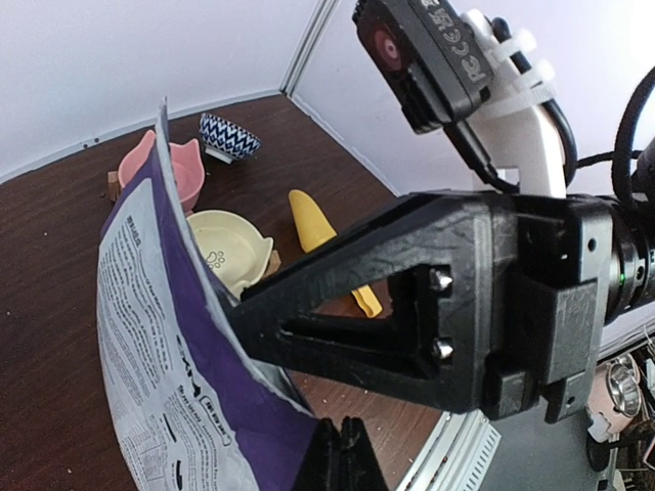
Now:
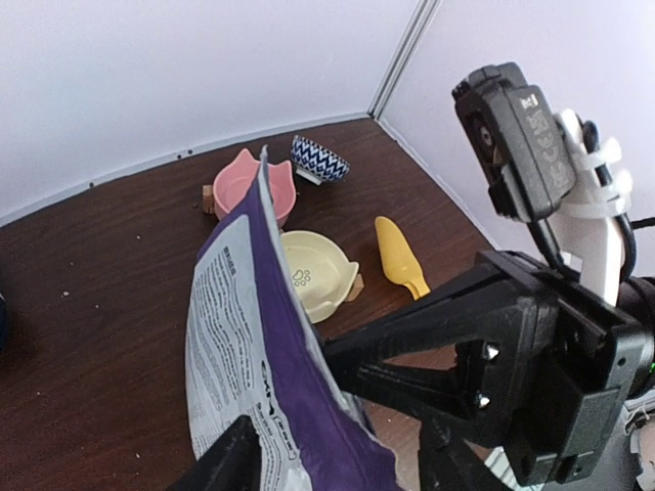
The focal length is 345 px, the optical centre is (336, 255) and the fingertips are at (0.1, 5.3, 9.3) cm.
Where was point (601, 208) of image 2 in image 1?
[525, 97]
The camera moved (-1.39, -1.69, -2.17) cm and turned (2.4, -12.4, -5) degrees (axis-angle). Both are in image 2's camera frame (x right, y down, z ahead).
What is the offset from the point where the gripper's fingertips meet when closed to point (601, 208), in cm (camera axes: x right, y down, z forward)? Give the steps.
Same point in image 1: (525, 97)
Lens distortion: too large to triangulate
Depth by eye ≈ 9.0 cm
Right of the camera ≈ 8.8 cm
Down from the camera ≈ -1.6 cm
Offset = (right, down, depth) - fingertips = (8.8, -1.6, 9.0) - (0.1, 5.3, 9.3) = (8.7, -6.9, -0.3) cm
Would closing now pinch that exact spot? no
